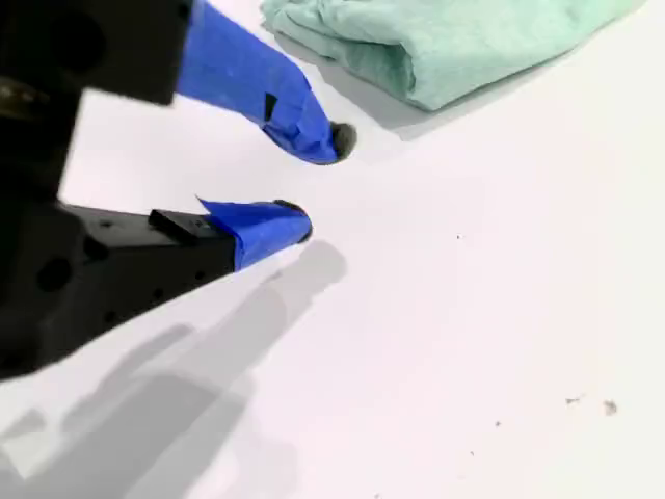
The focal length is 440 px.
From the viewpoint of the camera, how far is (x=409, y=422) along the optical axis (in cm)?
11.6

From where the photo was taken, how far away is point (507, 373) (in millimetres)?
117

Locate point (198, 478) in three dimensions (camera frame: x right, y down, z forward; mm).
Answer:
(-42, 70, 121)

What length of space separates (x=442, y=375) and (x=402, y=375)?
1.1 centimetres

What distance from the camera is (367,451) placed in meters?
0.114

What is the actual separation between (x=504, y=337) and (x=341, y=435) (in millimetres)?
52

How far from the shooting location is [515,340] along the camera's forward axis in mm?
122

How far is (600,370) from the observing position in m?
0.113

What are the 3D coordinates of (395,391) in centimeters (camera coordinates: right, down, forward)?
(1.1, 4.5, 12.2)

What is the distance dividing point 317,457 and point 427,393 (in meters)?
0.033

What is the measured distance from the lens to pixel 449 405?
0.381 ft

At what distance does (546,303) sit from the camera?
127 millimetres

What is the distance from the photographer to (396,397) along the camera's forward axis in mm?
121

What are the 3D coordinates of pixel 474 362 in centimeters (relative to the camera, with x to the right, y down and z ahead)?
(3.2, 3.6, 12.1)

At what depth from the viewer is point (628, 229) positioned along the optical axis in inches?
5.33
